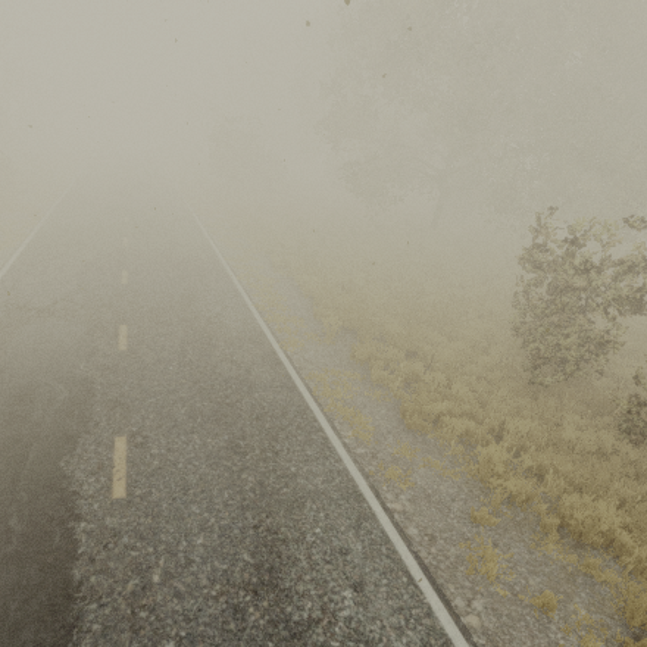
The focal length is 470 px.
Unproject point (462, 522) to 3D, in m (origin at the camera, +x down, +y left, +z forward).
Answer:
(3.10, -2.15, 6.99)

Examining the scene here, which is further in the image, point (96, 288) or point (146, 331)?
point (96, 288)

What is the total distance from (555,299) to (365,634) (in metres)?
8.12

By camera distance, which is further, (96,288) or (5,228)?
(5,228)

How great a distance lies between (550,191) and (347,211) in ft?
42.2

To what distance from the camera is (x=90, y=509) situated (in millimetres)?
6084

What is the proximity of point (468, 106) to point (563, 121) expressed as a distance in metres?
4.69

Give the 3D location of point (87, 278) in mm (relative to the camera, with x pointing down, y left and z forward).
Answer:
(-1350, 7483, 15080)

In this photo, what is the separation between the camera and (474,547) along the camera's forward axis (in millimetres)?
6470

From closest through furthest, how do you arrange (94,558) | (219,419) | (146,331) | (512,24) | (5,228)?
(94,558) < (219,419) < (146,331) < (5,228) < (512,24)

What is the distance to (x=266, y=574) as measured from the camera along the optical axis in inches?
214

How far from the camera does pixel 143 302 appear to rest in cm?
1363

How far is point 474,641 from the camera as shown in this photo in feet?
16.7

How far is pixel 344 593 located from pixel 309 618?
1.86 feet

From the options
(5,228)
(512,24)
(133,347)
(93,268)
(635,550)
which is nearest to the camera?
(635,550)

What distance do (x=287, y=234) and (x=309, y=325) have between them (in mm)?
11930

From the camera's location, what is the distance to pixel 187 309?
44.4 feet

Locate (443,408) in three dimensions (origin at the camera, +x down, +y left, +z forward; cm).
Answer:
(179, -248, 965)

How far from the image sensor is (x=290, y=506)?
260 inches

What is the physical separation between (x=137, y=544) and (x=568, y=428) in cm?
812

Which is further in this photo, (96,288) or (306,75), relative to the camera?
(306,75)

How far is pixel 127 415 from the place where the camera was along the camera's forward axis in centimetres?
824
